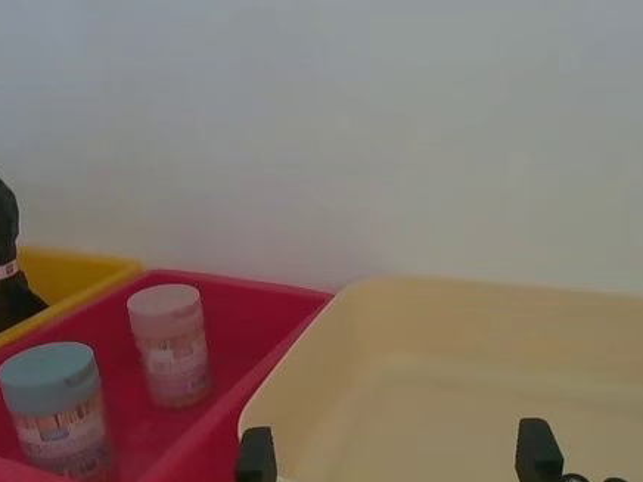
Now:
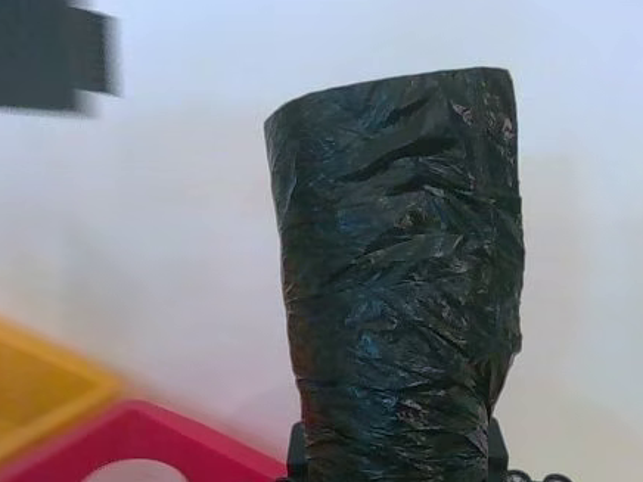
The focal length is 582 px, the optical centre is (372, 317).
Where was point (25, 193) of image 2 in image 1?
[41, 145]
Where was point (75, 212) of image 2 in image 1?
[80, 148]
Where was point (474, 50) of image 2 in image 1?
out of view
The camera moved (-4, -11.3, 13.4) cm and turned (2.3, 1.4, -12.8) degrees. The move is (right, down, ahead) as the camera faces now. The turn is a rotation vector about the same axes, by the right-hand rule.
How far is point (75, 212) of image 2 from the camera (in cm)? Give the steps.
Same point in image 1: (80, 148)
Lens distortion: small
Without the rotation = (80, 148) rotated by (-2.3, -1.4, 12.8) degrees = (108, 109)
Disparity in y = 109 - 212 = -103 px
Pixels from centre = 109 - 317 = -208 px
Depth = (focal length · move down - pixels from centre · move ahead) / disparity = (582 · (-11.3) - (-208) · 13.4) / (-103) = (-6576.6 - (-2787.2)) / (-103) = -3789.4 / (-103) = 36.8 cm
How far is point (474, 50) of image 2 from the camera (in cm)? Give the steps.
Same point in image 1: out of view, so can't triangulate
Estimated depth ≈ 25.5 cm
